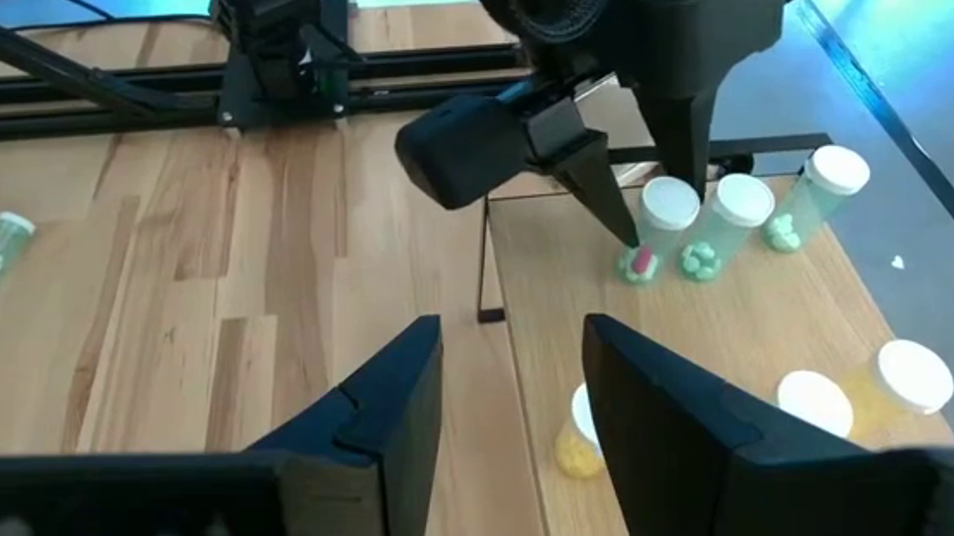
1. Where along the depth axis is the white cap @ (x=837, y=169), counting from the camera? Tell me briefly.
Approximately 267 mm.
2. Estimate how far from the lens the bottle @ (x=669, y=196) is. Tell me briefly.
255 mm from the camera.
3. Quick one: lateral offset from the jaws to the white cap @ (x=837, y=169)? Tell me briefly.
About 168 mm to the right.
